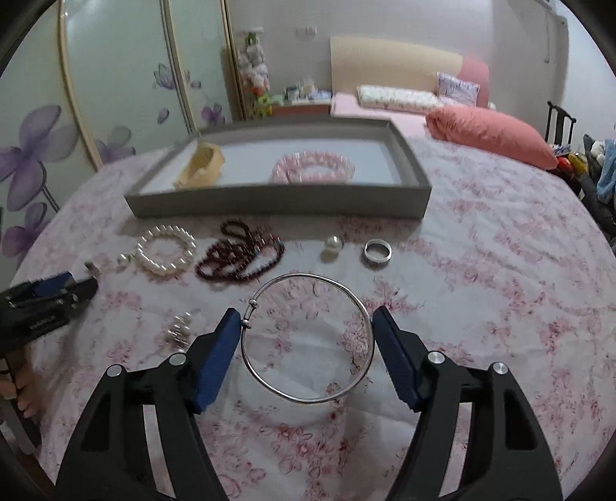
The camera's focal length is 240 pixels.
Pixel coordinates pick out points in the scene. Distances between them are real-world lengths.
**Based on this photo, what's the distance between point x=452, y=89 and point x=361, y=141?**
193.5 cm

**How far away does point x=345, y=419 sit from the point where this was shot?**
9.9 cm

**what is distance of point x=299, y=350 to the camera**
12.9 cm

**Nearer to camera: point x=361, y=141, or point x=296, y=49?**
Point x=361, y=141

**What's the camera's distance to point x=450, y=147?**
31.3 cm

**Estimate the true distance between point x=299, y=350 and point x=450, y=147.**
37.7 cm

